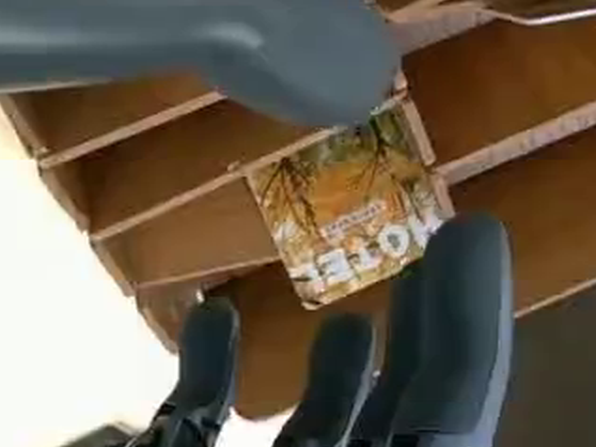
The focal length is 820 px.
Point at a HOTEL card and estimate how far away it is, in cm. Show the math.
Pixel: (354, 228)
Endpoints: (275, 246), (431, 173)
Size in the image = √((431 − 275)² + (246 − 173)²) = 172 px
Actual size ≈ 5.7 cm
Distance from the camera = focal length × actual size ÷ size in the image = 820 × 5.7 ÷ 172 = 27.2 cm
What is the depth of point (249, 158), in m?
0.24
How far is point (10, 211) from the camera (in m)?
0.35
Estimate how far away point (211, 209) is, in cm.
27.3
